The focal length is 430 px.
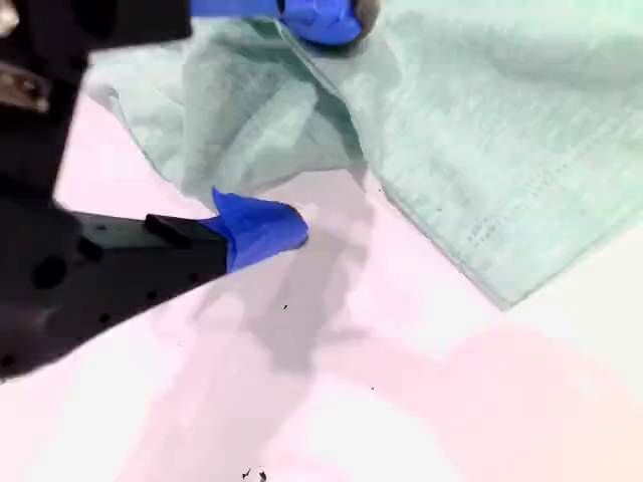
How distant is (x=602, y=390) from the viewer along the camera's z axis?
11.6cm

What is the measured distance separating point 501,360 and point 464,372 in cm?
1.2

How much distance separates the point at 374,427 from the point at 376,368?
0.84 inches

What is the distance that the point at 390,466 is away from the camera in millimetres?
144

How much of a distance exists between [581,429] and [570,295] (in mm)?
39

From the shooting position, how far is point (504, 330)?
0.13 metres

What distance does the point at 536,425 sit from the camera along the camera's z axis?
0.12 metres

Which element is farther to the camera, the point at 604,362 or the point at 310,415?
the point at 310,415

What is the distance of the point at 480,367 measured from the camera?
0.13 metres

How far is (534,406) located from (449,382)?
0.02 metres

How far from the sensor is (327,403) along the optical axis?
0.16 meters

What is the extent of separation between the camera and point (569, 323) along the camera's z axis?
0.12 m

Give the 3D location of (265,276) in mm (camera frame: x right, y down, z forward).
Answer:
(-32, 20, 177)

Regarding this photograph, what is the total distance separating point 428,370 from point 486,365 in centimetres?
1.9

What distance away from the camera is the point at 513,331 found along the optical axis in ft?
0.41

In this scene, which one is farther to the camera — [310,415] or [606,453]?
[310,415]

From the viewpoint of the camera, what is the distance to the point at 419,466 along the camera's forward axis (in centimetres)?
13.9

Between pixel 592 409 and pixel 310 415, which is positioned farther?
pixel 310 415

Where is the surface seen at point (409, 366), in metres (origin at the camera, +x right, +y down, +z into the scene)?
(0.021, 0.048, 0.142)

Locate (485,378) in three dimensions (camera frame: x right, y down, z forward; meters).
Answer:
(0.042, 0.048, 0.130)

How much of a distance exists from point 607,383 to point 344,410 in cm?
8.3
